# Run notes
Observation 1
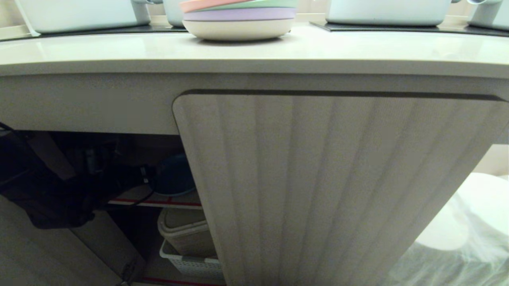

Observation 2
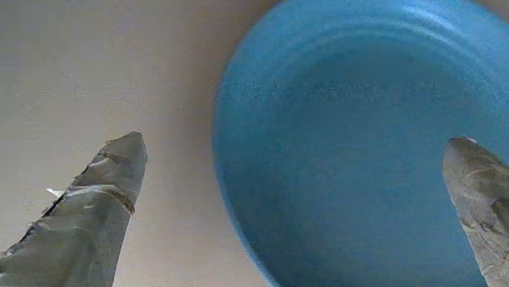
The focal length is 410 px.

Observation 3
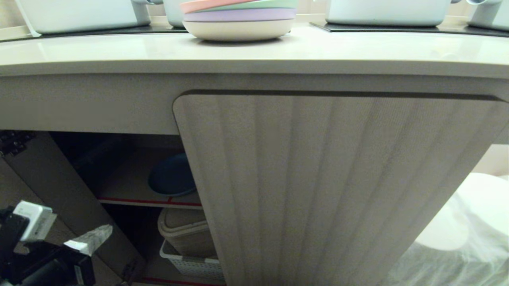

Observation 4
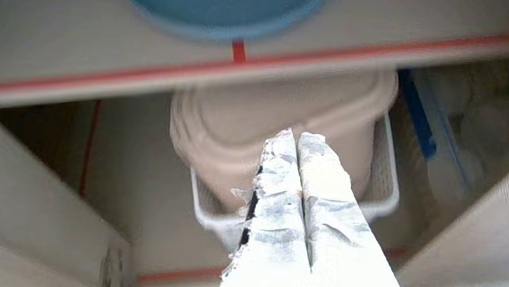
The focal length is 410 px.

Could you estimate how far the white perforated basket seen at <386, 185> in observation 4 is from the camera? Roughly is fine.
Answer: around 0.51m
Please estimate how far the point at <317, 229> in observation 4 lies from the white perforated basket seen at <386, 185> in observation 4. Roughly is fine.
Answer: around 0.46m
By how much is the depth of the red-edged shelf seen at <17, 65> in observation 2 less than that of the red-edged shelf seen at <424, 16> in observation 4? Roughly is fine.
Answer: 0.16m
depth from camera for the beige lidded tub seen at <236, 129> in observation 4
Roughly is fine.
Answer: around 0.42m
